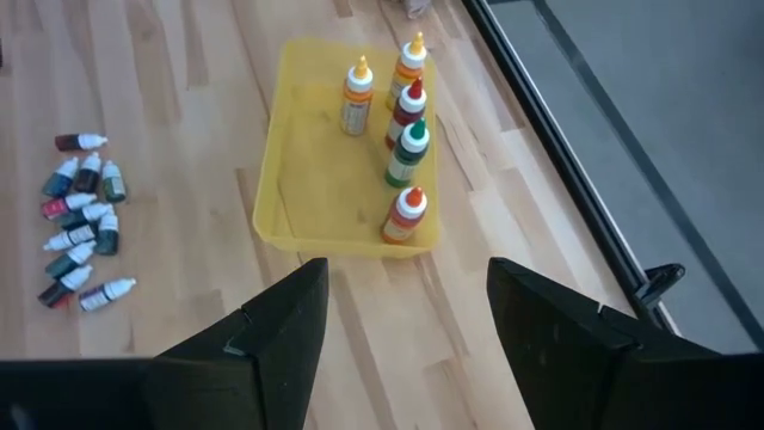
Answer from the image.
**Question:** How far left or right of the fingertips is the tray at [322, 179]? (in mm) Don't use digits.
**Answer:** left: eighty millimetres

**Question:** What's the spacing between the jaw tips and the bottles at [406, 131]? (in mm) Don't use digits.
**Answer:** three hundred seven millimetres

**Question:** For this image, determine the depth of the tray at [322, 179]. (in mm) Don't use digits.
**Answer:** four hundred seventy-one millimetres

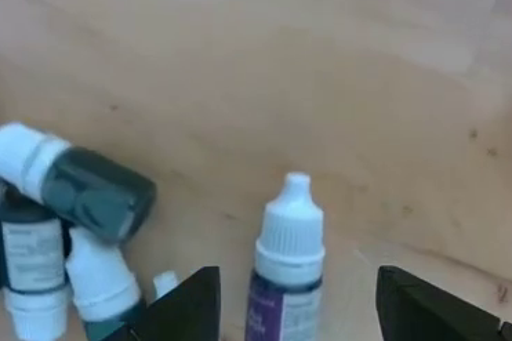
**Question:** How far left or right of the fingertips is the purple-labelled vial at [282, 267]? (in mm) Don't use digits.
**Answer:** left: six millimetres

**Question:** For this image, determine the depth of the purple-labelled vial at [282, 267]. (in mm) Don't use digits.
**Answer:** one hundred ten millimetres

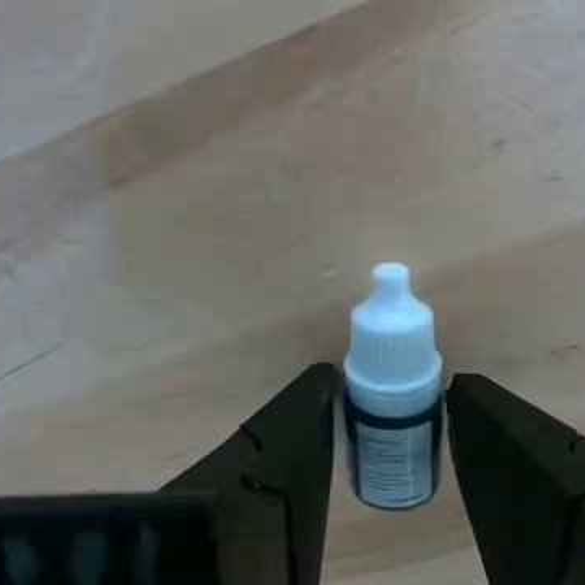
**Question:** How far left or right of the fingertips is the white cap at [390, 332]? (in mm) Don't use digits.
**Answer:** left: three millimetres

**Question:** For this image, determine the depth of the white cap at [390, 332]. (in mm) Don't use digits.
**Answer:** ninety millimetres

